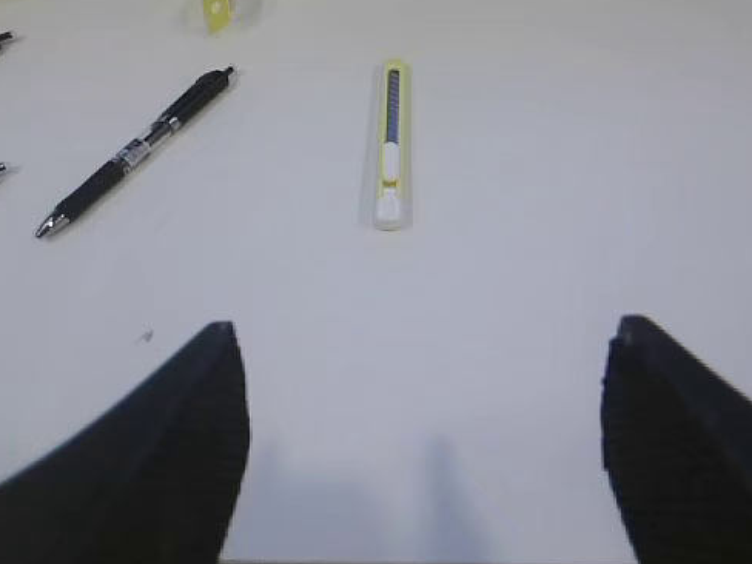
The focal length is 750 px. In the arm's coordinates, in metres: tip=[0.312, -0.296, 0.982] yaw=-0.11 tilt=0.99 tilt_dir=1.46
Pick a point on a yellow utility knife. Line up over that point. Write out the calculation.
Yellow utility knife: pixel (392, 142)
Spot straight below the gripper: (413, 533)
Gap right in the picture ≈ -0.010 m
Gap up in the picture ≈ 0.200 m
Picture right, in the arm's axes = (cos(yaw), sin(yaw)) = (cos(-0.11), sin(-0.11)) = (0.994, -0.110)
Picture up, in the arm's axes = (-sin(yaw), cos(yaw)) = (0.110, 0.994)
Move = gap right × picture right + gap up × picture up = -0.010 × (0.994, -0.110) + 0.200 × (0.110, 0.994) = (0.012, 0.200) m
Goal = tip + move = (0.312, -0.296) + (0.012, 0.200) = (0.324, -0.096) m
Distance to move = √(0.012² + 0.200²) = 0.200 m
Already lined up (within 0.02 m)? 0.200 ≥ 0.02, so no
